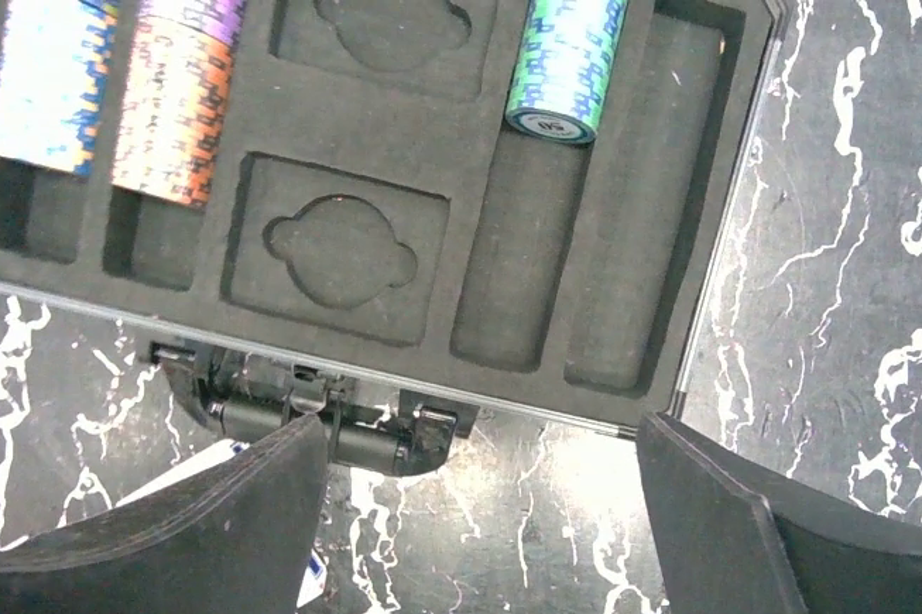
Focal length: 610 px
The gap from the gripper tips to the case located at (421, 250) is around 14.2 cm.
